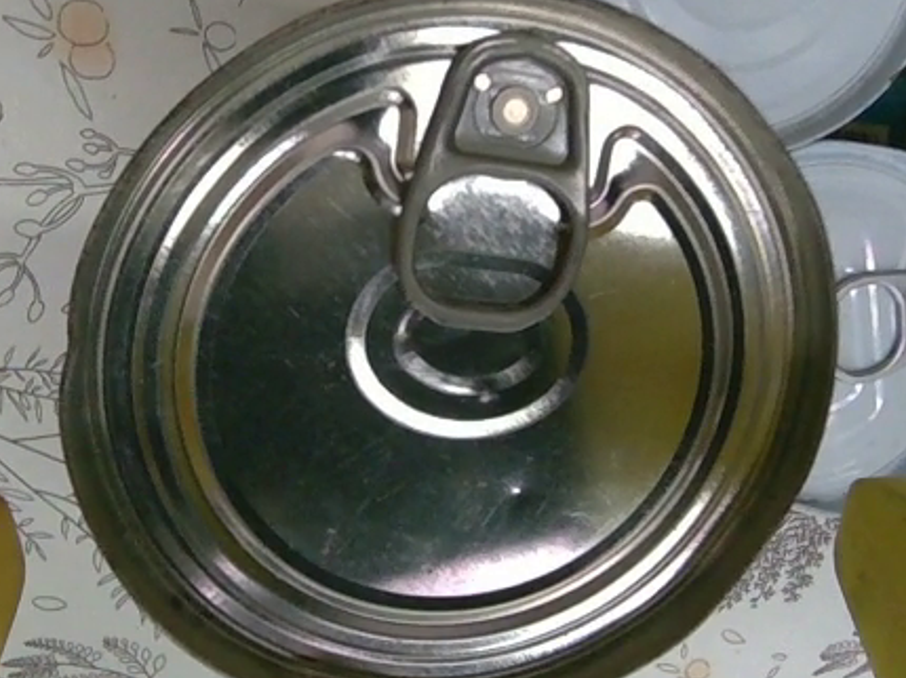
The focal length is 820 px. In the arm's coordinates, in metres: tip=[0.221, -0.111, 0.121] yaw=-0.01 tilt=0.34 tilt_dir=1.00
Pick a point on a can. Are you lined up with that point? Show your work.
Can: pixel (458, 352)
Going straight down, the gripper lands at: (427, 526)
Offset right in the picture ≈ 0.003 m
Offset up in the picture ≈ 0.020 m
Picture right, in the arm's axes = (cos(yaw), sin(yaw)) = (cos(-0.01), sin(-0.01)) = (1.000, -0.010)
Picture up, in the arm's axes = (-sin(yaw), cos(yaw)) = (0.010, 1.000)
Move = offset right × picture right + offset up × picture up = 0.003 × (1.000, -0.010) + 0.020 × (0.010, 1.000) = (0.003, 0.020) m
Target = tip + move = (0.221, -0.111) + (0.003, 0.020) = (0.224, -0.091) m
Distance to move = √(0.003² + 0.020²) = 0.02022 m
Lined up (within 0.02 m)? 0.02022 ≥ 0.02, so no
